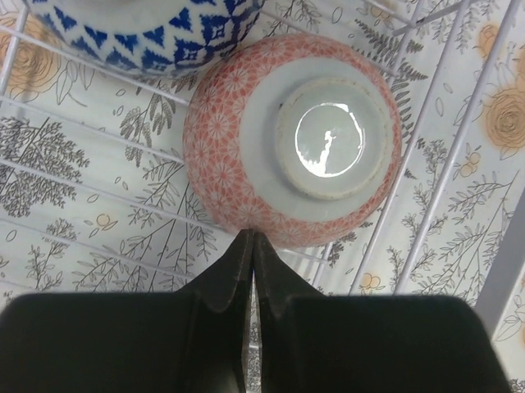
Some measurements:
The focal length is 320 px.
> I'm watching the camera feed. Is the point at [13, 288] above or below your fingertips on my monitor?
below
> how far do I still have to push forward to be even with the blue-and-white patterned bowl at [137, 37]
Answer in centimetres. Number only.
4.4
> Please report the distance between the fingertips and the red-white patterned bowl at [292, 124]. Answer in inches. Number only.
2.2
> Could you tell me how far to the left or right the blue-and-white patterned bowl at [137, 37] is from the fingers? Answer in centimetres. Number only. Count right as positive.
-4.4
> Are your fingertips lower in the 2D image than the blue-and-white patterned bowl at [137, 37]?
yes
